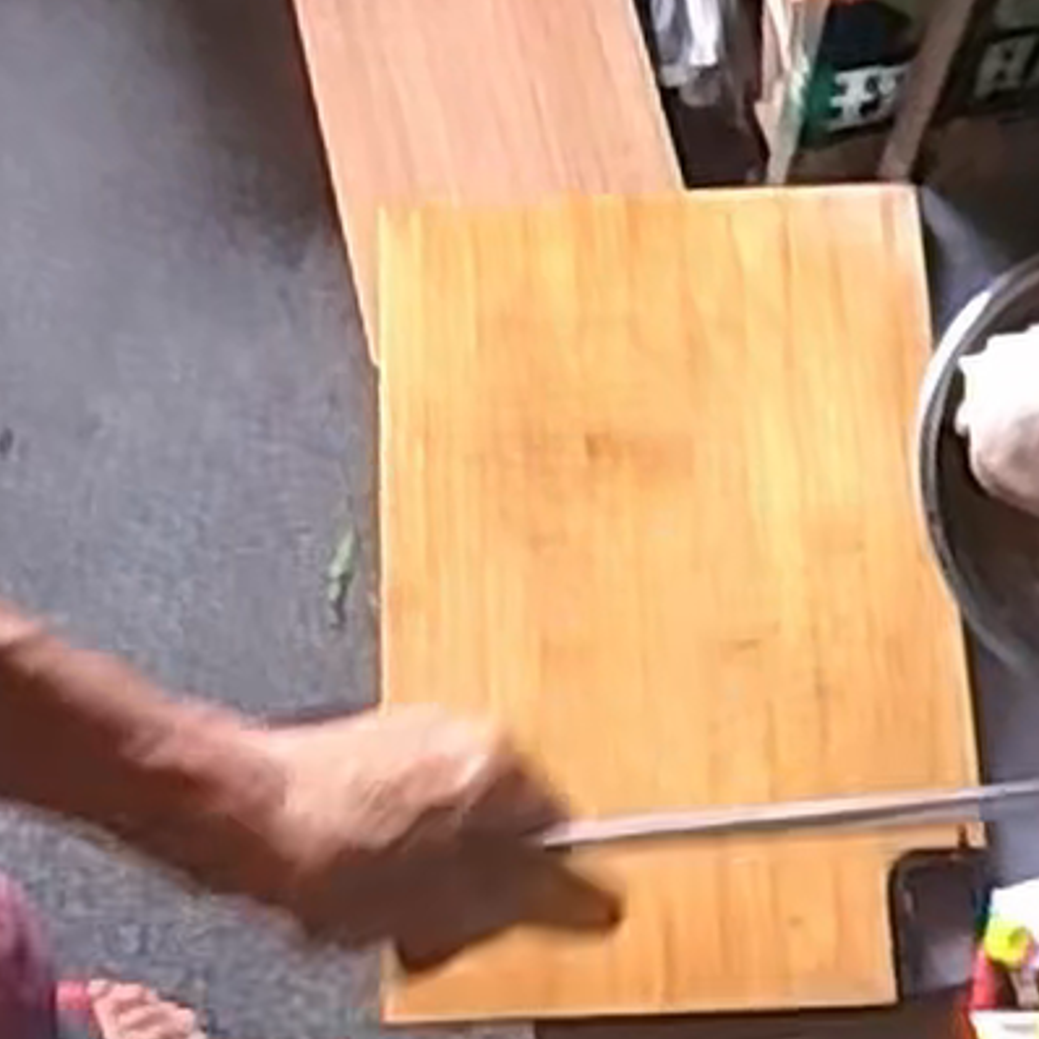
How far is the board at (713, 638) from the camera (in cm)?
79.4
